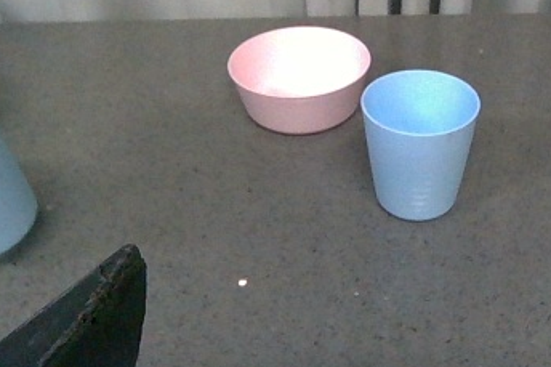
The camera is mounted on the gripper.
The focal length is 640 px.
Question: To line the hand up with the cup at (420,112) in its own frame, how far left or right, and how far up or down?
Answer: right: 3.8 centimetres, down: 15.6 centimetres

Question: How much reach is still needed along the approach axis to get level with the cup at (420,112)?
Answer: 31.9 centimetres

